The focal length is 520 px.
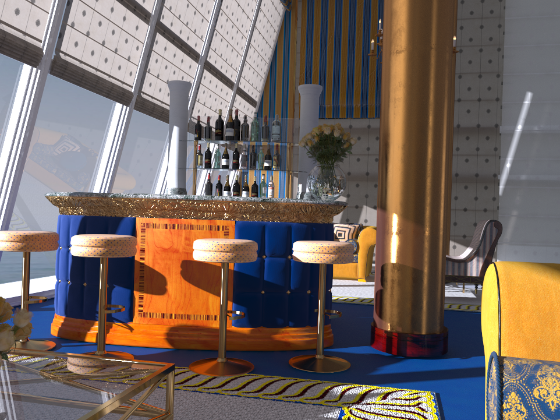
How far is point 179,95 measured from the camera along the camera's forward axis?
4.92 metres

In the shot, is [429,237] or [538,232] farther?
[538,232]

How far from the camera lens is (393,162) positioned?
359 cm

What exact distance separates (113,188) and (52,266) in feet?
16.6

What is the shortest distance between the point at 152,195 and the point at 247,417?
1.75m

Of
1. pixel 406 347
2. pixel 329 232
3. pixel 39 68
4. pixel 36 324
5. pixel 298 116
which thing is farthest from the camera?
pixel 298 116

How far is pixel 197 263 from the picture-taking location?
3.59 meters

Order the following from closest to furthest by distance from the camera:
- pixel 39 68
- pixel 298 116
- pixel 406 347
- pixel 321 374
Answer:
pixel 321 374, pixel 406 347, pixel 39 68, pixel 298 116

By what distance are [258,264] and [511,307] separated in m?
2.44

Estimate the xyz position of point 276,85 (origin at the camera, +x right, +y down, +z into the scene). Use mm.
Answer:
(-64, -2459, 10288)

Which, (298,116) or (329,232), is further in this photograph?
(298,116)

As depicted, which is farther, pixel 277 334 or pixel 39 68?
pixel 39 68

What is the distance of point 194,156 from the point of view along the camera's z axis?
15.9ft

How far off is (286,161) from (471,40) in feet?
20.7

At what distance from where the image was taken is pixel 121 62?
18.6 feet

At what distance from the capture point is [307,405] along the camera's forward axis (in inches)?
99.7

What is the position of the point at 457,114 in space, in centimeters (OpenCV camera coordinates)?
(327, -176, 951)

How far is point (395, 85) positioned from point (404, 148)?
1.48ft

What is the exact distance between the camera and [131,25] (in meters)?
5.64

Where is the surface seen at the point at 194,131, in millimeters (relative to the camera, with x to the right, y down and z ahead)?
(-823, -753, 4970)

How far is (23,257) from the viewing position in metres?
3.46

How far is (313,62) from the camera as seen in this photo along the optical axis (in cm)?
1000

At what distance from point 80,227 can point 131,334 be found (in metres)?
0.86
